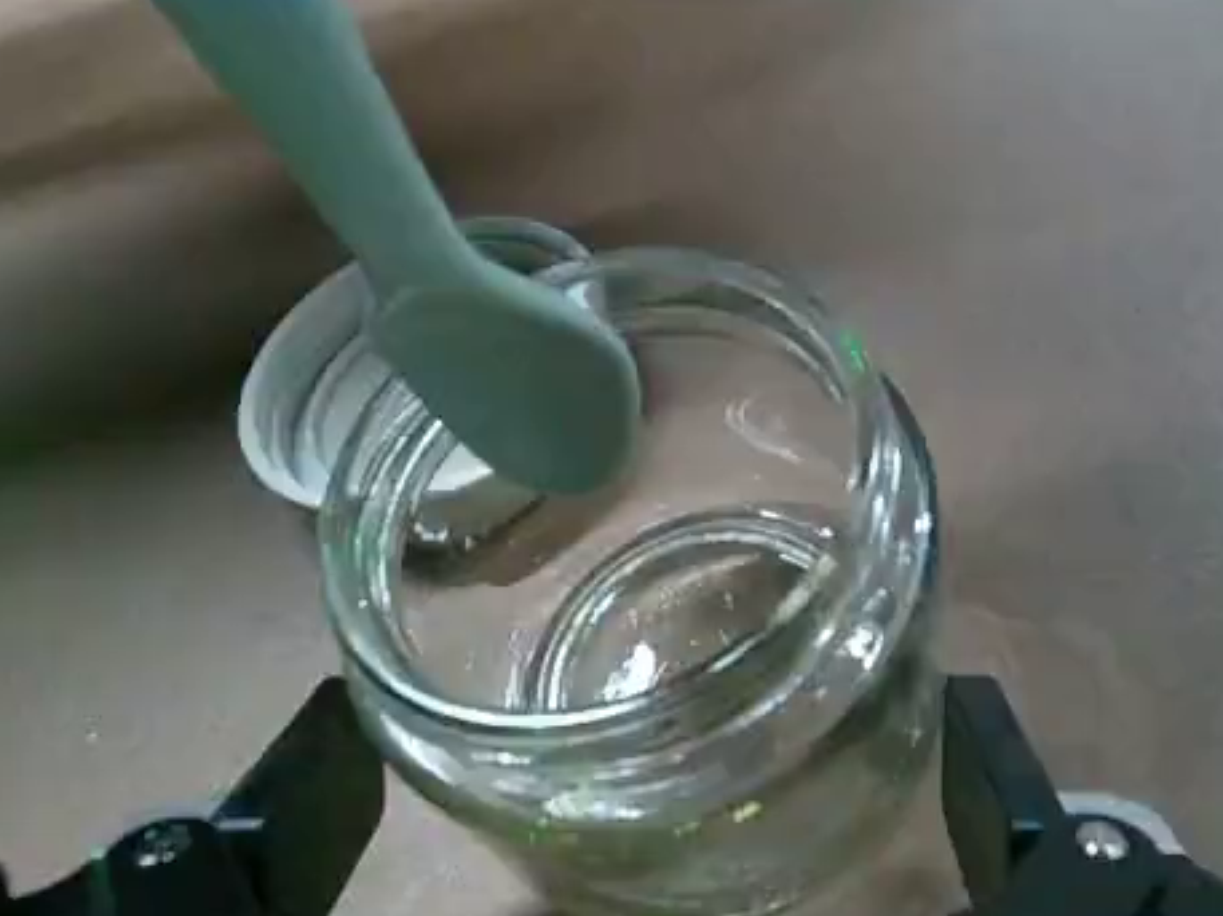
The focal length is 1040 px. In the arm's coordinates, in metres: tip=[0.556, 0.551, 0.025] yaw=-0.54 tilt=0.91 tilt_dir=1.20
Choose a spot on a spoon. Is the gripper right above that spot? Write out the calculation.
Spoon: at (271, 36)
Spot straight below the gripper: (670, 698)
Offset right in the picture ≈ -0.020 m
Offset up in the picture ≈ 0.033 m
Picture right, in the arm's axes = (cos(yaw), sin(yaw)) = (cos(-0.54), sin(-0.54)) = (0.858, -0.514)
Picture up, in the arm's axes = (-sin(yaw), cos(yaw)) = (0.514, 0.858)
Move = offset right × picture right + offset up × picture up = -0.020 × (0.858, -0.514) + 0.033 × (0.514, 0.858) = (0.000, 0.039) m
Target = tip + move = (0.556, 0.551) + (0.000, 0.039) = (0.556, 0.590) m
Length of the move = √(0.000² + 0.039²) = 0.039 m
Lined up (within 0.02 m)? 0.039 ≥ 0.02, so no
